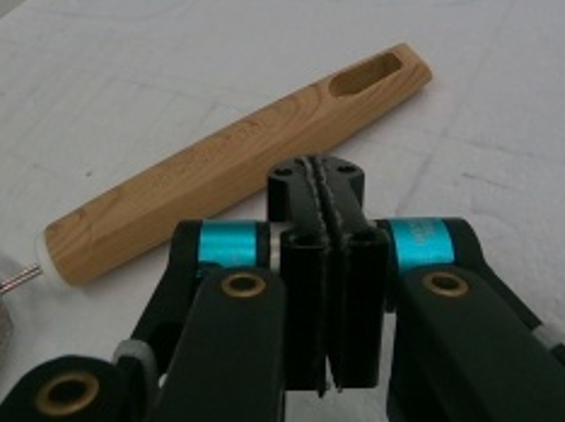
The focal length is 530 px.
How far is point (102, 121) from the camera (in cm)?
20.3
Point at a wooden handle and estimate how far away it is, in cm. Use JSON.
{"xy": [211, 174], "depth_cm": 14.4}
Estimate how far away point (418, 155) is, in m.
0.144
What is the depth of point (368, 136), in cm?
15.4
